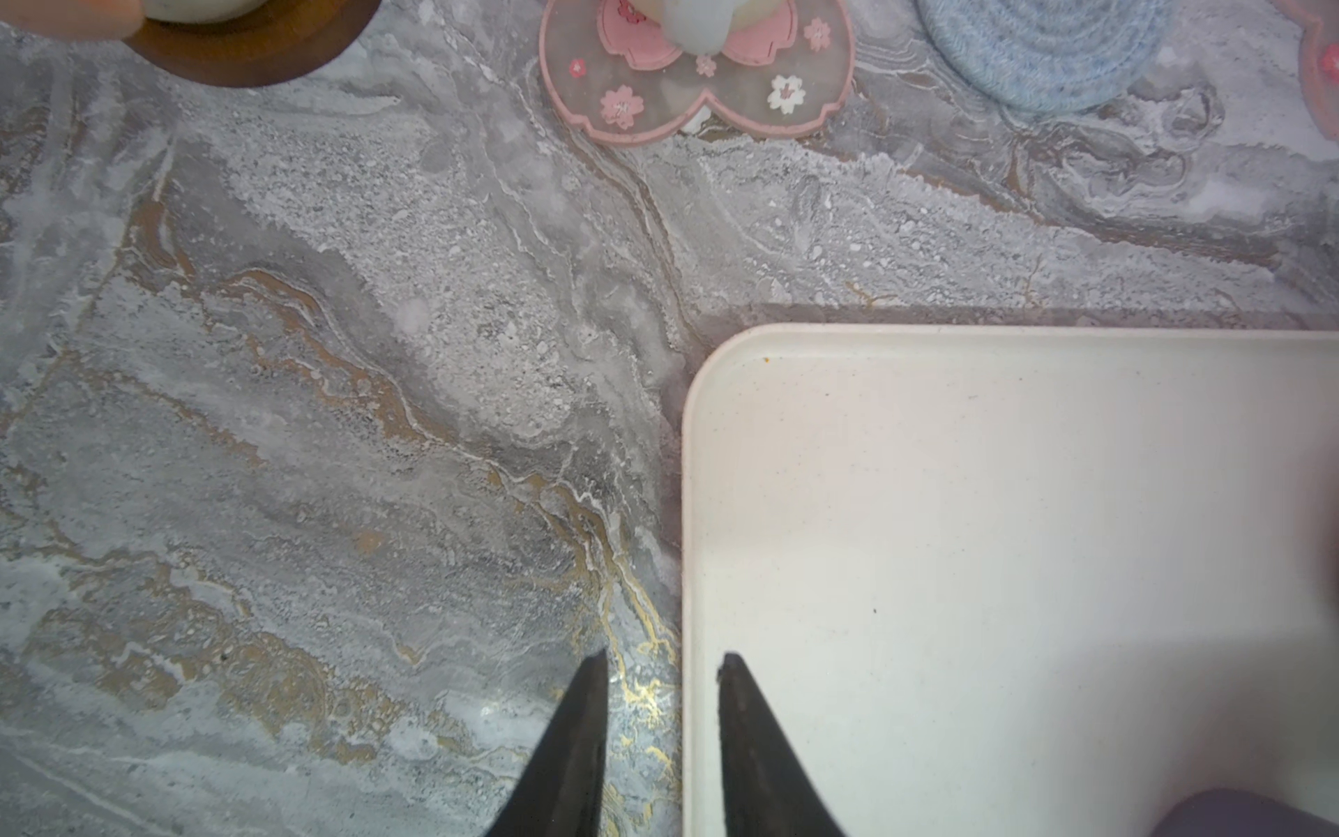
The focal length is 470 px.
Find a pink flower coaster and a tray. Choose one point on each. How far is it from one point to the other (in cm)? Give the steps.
Pink flower coaster: pixel (774, 85), depth ≈ 18.1 cm
Tray: pixel (1011, 533), depth ≈ 17.8 cm
Offset across the image ≈ 18.4 cm
Depth offset = 18.1 − 17.8 = 0.3 cm
Distance = √(offset across the image² + depth offset²) = √(18.4² + 0.3²) = 18.4 cm
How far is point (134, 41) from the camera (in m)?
0.158
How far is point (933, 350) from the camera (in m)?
0.177
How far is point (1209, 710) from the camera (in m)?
0.180
